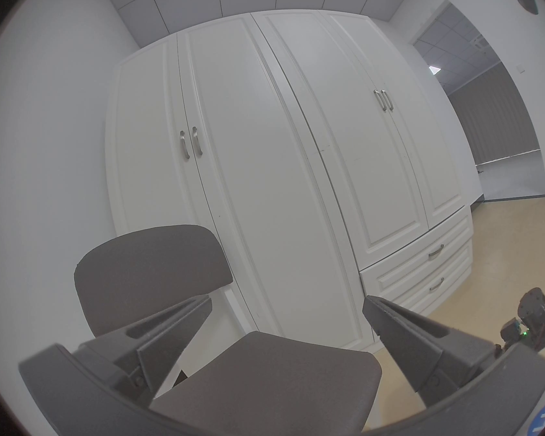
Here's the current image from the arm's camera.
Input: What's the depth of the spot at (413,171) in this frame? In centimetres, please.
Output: 54.7 centimetres
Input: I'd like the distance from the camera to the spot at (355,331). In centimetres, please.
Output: 53.2 centimetres
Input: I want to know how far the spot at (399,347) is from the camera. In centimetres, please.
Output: 5.0 centimetres
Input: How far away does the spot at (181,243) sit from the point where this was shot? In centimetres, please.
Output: 40.8 centimetres
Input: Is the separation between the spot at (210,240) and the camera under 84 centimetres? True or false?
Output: true
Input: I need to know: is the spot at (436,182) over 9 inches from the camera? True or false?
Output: true
